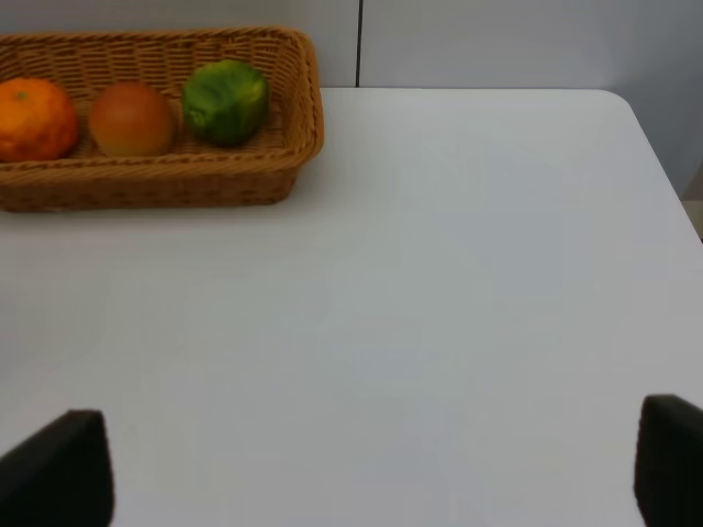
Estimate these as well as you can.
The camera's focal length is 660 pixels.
how wide the green fruit is, in centimeters? Use a full sentence.
Answer: To fit around the green fruit, the fingers should spread 6.6 cm.
Give the depth of the green fruit relative to the camera. Report lengths in centimeters. Use a full sentence.
Answer: The estimated depth of the green fruit from the camera is 51.5 cm.
